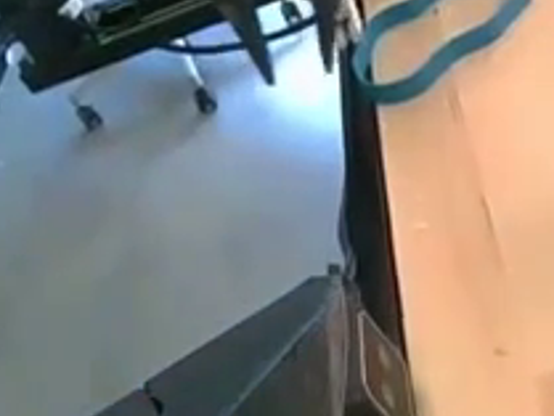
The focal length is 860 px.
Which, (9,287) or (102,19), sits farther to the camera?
(9,287)

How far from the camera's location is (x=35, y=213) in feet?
7.917

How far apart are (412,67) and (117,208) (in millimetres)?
1770

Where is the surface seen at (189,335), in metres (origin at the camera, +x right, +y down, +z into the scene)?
(-0.159, 0.248, 1.800)

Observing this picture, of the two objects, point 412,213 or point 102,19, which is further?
point 102,19

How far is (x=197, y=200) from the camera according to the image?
2.133 metres

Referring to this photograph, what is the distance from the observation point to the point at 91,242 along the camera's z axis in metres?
2.204

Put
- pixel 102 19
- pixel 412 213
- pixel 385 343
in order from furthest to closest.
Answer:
pixel 102 19
pixel 412 213
pixel 385 343

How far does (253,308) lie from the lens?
1.771 meters

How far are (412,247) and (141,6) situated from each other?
0.405 metres

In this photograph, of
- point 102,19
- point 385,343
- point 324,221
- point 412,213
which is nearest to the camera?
point 385,343

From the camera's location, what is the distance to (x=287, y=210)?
1.944 metres

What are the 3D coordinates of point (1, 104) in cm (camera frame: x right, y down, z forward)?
(-85.5, -33.9, 303.9)

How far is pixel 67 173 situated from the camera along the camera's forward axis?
2.497 metres

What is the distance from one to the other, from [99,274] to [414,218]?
1707 mm

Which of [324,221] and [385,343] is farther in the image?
[324,221]

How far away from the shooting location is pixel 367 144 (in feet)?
1.681

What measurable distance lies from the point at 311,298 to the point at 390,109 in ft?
1.435

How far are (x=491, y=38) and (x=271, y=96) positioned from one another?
5.956 feet

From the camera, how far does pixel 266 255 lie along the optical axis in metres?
1.872

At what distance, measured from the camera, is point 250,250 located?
6.253 feet

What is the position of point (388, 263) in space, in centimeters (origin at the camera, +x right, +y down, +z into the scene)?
(5.6, 2.8, 43.1)

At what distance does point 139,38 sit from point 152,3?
3.2 centimetres
